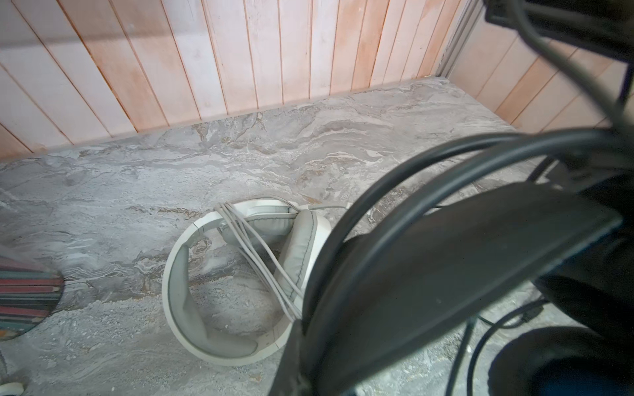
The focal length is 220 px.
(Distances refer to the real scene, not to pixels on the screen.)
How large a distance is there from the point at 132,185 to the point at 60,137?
0.21 m

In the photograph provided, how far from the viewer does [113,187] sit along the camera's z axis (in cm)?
39.3

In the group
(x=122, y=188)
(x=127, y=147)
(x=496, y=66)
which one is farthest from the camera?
(x=496, y=66)

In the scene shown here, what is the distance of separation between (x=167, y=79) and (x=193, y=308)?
1.439 feet

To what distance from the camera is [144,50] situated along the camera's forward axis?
16.29 inches

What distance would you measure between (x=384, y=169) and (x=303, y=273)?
31.2 cm

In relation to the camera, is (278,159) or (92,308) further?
(278,159)

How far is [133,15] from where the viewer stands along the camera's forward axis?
0.38 meters

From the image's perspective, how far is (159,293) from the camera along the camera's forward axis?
0.30 meters

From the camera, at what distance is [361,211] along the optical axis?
0.268 ft

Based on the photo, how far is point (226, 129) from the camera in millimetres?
496

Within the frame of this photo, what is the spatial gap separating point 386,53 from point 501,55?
0.31 meters

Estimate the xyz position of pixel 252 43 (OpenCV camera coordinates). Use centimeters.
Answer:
(-12.4, -32.3, 47.6)

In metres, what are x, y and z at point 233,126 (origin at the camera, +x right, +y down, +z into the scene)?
(-0.174, -0.164, 0.504)

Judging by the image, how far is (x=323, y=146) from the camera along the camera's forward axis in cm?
48.9

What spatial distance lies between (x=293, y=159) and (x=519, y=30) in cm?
37.3

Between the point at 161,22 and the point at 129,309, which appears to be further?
the point at 161,22

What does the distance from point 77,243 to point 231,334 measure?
0.28 m

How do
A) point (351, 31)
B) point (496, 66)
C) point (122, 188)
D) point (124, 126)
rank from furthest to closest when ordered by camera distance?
point (496, 66) → point (351, 31) → point (124, 126) → point (122, 188)

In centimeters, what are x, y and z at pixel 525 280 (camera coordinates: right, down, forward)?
(5.2, 1.7, 5.3)

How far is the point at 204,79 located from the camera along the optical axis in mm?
486

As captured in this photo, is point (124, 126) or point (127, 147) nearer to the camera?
point (127, 147)

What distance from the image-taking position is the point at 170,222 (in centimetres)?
36.4
